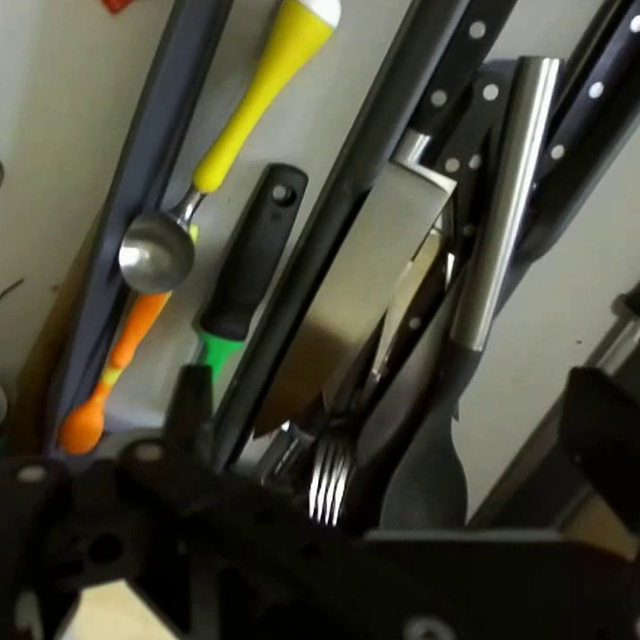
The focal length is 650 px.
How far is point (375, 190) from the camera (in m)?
0.356
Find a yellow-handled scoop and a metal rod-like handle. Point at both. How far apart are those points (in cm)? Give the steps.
Yellow-handled scoop: pixel (156, 250), depth ≈ 36.4 cm
Metal rod-like handle: pixel (535, 78), depth ≈ 31.9 cm
Gap in the image plane ≈ 20.8 cm
Depth gap = 36.4 - 31.9 = 4.5 cm
Straight-line distance = sqrt(gap in the image plane^2 + depth gap^2) = sqrt(20.8^2 + 4.5^2) = 21.3 cm
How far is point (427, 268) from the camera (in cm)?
37.9
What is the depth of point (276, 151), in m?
0.368
